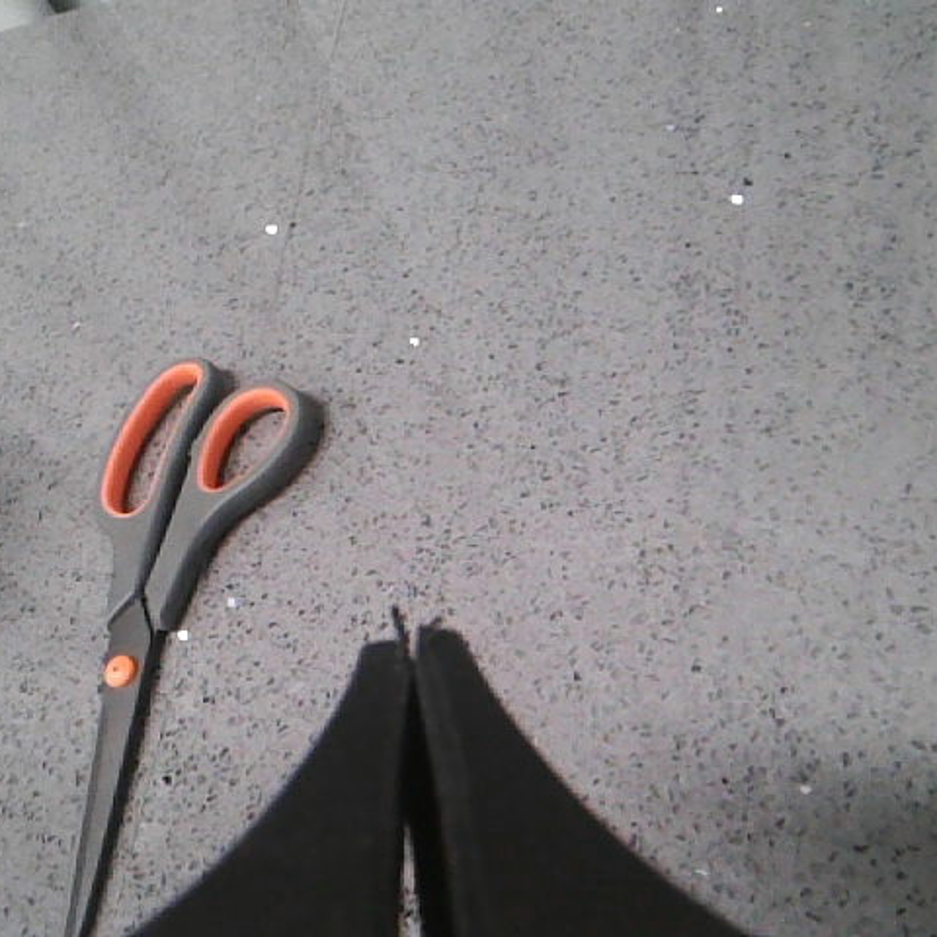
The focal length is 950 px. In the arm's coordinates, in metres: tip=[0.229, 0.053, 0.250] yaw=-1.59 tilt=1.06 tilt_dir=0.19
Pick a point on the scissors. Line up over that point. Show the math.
Scissors: pixel (164, 537)
Where the gripper would land: (644, 929)
Offset right in the picture ≈ -0.131 m
Offset up in the picture ≈ 0.126 m
Picture right, in the arm's axes = (cos(yaw), sin(yaw)) = (cos(-1.59), sin(-1.59)) = (-0.019, -1.000)
Picture up, in the arm's axes = (-sin(yaw), cos(yaw)) = (1.000, -0.019)
Move = offset right · picture right + offset up · picture up = -0.131 · (-0.019, -1.000) + 0.126 · (1.000, -0.019) = (0.128, 0.129) m
Goal = tip + move = (0.229, 0.053) + (0.128, 0.129) = (0.357, 0.182) m
Length of the move = √(0.128² + 0.129²) = 0.182 m
Lined up before the move (within 0.02 m)? 0.182 ≥ 0.02, so no
